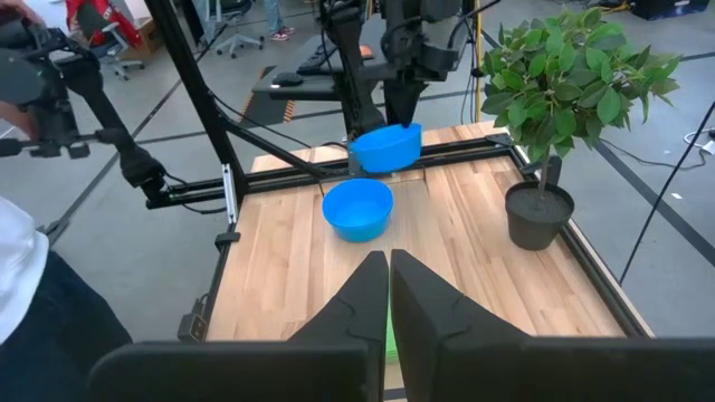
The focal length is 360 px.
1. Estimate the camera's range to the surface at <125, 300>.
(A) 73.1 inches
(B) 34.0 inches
(A) 73.1 inches
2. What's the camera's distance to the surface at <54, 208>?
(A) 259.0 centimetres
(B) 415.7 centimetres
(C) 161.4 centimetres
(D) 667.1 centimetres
(A) 259.0 centimetres
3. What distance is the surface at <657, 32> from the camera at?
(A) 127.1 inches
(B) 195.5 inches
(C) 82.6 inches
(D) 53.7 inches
(A) 127.1 inches
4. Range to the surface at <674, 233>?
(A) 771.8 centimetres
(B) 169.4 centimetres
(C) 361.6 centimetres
(B) 169.4 centimetres
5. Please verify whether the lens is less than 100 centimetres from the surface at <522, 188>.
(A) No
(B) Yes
(B) Yes
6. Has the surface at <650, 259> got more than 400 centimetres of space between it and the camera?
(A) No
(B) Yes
(A) No
